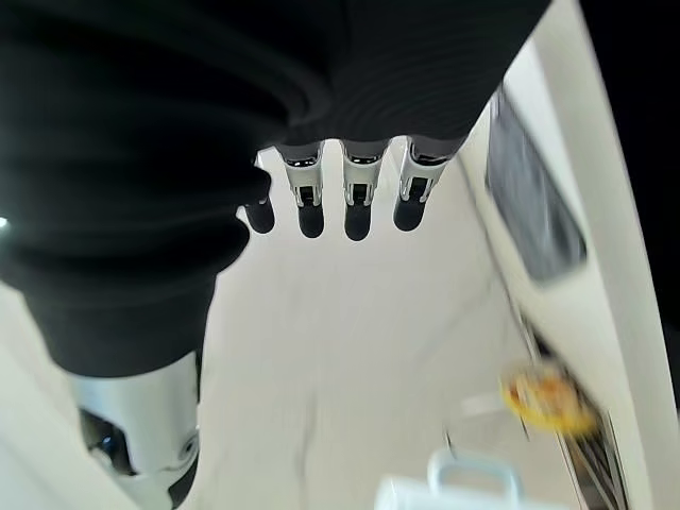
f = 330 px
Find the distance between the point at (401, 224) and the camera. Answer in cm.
About 19.8 cm from the camera.

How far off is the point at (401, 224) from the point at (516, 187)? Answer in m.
Somewhere around 0.331 m.

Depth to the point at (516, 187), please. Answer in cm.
Its depth is about 44.2 cm.

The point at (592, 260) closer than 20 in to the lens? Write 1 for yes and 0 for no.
1

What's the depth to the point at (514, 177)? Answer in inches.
It's 17.2 in away.

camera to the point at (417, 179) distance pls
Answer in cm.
Roughly 15.1 cm from the viewpoint.

